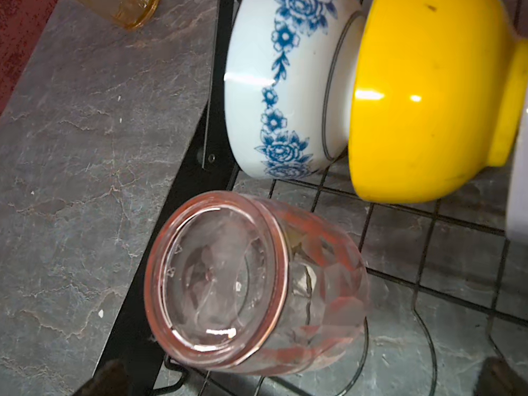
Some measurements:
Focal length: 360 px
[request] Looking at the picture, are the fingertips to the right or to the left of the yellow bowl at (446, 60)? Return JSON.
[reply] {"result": "left"}
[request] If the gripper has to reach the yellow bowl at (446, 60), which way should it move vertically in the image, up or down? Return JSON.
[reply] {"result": "up"}
